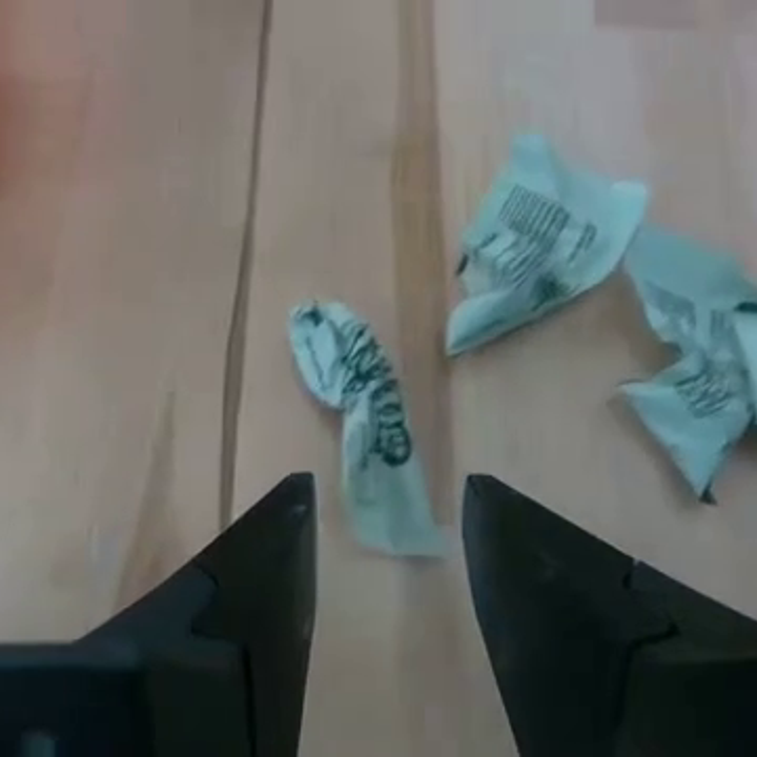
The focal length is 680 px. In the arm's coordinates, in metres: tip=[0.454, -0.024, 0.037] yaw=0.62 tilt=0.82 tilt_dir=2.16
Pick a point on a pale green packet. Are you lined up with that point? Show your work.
Pale green packet: pixel (549, 232)
Where the gripper would land if lowered vertically: (383, 531)
Offset right in the image ≈ 0.038 m
Offset up in the image ≈ 0.064 m
Image right, in the arm's axes = (cos(yaw), sin(yaw)) = (cos(0.62), sin(0.62)) = (0.814, 0.581)
Image up, in the arm's axes = (-sin(yaw), cos(yaw)) = (-0.581, 0.814)
Move = offset right · image right + offset up · image up = 0.038 · (0.814, 0.581) + 0.064 · (-0.581, 0.814) = (-0.006, 0.074) m
Goal = tip + move = (0.454, -0.024) + (-0.006, 0.074) = (0.448, 0.050) m
Distance to move = √((-0.006)² + 0.074²) = 0.074 m
Lined up (within 0.02 m)? 0.074 ≥ 0.02, so no
